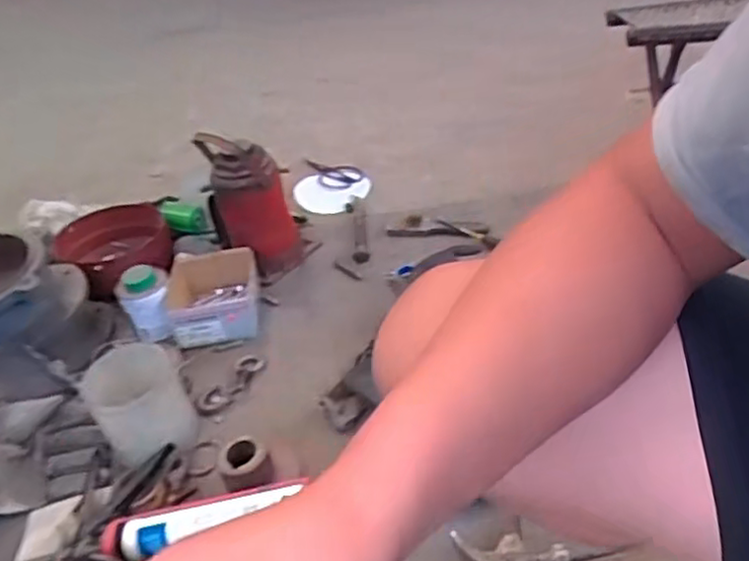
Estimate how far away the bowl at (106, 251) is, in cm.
131.5
